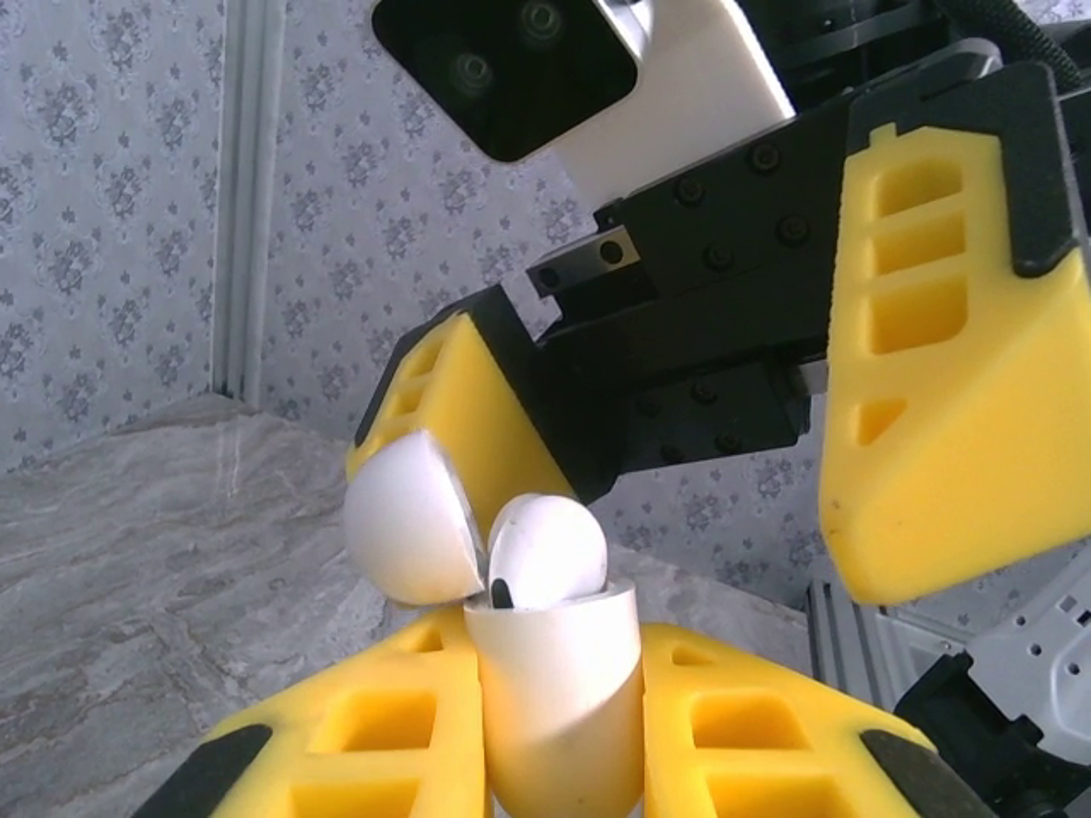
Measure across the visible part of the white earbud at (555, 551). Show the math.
Real size ≈ 1.5 cm
Edge pixels: (490, 551), (606, 551)
Size in the image = 606 − 490 = 116 px
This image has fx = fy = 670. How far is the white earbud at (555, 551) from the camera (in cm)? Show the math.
Distance from the camera = focal length × real size / size in the image = 670 × 1.5 / 116 = 8.7 cm
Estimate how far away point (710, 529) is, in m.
0.741
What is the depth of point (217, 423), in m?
0.728
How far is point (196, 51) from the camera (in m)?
0.652
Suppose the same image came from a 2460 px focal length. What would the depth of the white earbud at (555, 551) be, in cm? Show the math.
Distance from the camera = focal length × real size / size in the image = 2460 × 1.5 / 116 = 31.8 cm
